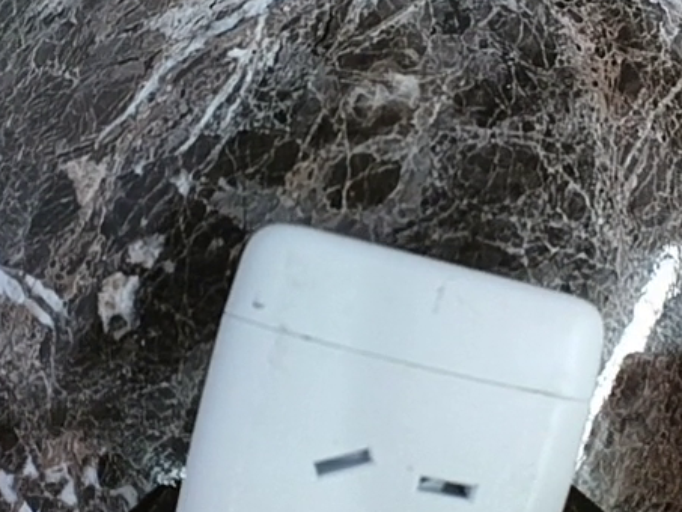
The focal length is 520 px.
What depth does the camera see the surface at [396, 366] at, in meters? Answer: 0.066
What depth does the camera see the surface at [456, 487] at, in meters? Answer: 0.063
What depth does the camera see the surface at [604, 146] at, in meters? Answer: 0.130
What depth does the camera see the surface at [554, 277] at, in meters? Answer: 0.125
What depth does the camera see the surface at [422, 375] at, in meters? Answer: 0.065
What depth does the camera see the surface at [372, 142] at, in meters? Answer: 0.130
